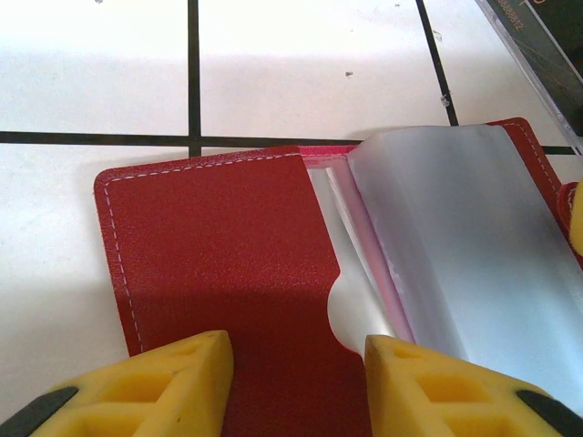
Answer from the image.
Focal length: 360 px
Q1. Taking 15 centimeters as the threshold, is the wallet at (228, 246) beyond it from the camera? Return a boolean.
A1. False

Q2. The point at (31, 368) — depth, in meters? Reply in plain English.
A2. The estimated depth of the point at (31, 368) from the camera is 0.088 meters.

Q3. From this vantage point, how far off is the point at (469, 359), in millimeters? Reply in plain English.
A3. Measured from the camera, the point at (469, 359) is 100 millimeters away.

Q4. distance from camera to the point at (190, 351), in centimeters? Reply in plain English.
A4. Seen from the camera, the point at (190, 351) lies at a depth of 8.1 centimeters.

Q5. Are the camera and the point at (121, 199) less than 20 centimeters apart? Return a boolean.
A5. True

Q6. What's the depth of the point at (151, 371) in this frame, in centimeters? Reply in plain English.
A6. Along the camera's viewing axis, the point at (151, 371) is 7.1 centimeters out.

